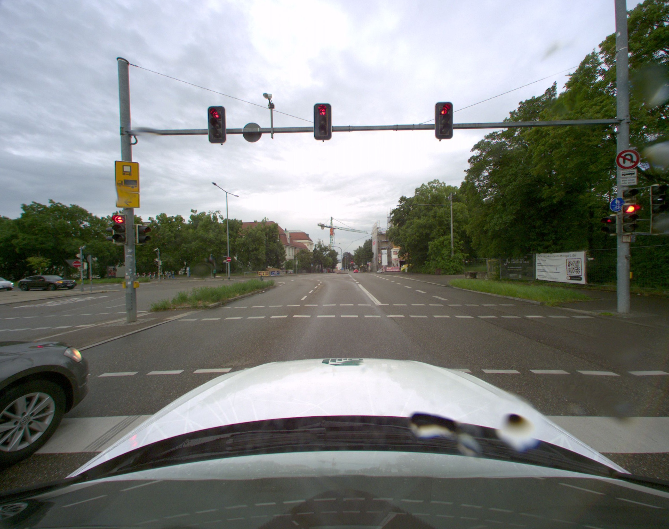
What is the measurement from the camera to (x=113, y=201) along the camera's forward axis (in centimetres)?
740

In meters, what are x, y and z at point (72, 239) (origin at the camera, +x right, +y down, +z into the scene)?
(-45.27, -3.96, 42.42)

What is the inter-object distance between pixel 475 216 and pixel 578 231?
761 centimetres

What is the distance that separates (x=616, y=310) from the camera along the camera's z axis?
776cm

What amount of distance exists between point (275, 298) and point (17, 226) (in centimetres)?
5578

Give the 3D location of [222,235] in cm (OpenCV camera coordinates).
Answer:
(-2369, -543, 5059)

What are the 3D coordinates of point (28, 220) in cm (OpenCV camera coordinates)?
(-4789, -640, 3862)

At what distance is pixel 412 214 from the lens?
137 feet

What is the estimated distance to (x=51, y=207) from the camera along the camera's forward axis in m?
41.1

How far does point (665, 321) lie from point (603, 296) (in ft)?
14.9

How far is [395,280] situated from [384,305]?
16.4 metres

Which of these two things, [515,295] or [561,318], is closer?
[561,318]

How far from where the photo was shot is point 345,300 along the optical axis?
10793mm

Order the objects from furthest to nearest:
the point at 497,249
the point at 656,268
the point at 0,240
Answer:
the point at 0,240 → the point at 497,249 → the point at 656,268

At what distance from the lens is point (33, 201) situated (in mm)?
40862

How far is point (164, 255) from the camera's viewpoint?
47.7 metres

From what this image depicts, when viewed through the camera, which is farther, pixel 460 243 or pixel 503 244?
pixel 460 243

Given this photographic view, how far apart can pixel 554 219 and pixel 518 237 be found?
2057 mm

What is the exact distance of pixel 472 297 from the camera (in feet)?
38.2

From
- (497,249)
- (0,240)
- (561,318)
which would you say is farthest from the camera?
(0,240)

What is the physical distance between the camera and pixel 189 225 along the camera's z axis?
58787 mm

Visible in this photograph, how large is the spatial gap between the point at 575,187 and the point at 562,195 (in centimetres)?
266

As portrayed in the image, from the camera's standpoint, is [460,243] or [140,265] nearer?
[460,243]
